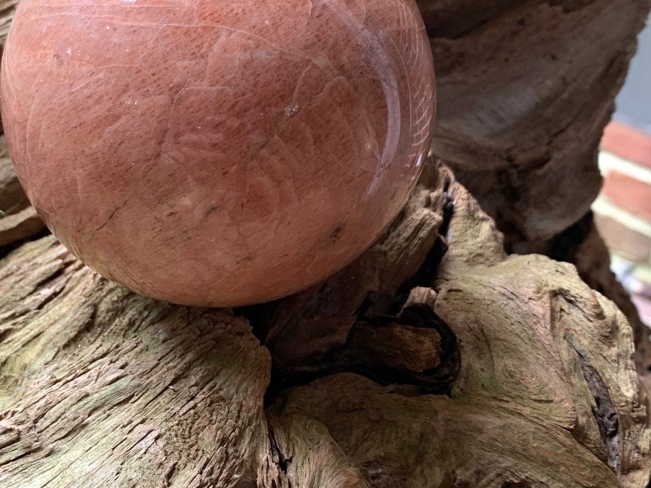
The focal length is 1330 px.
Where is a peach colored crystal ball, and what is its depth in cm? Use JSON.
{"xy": [218, 91], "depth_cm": 27.1}
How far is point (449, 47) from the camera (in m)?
0.364
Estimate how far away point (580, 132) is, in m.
0.382
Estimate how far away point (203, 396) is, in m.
0.294
